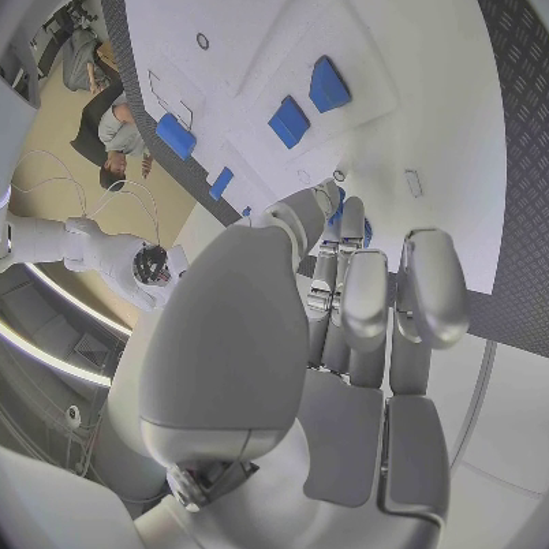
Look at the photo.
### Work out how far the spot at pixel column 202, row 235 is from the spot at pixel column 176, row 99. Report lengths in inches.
Approximately 60.5 in.

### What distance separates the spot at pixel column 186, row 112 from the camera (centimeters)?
It's 15.7 cm away.

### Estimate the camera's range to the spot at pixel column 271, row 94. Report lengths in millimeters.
Close to 105 mm.

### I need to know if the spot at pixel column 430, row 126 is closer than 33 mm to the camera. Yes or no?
no

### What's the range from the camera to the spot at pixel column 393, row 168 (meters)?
Its depth is about 0.100 m.

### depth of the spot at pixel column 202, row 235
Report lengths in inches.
Close to 62.3 in.

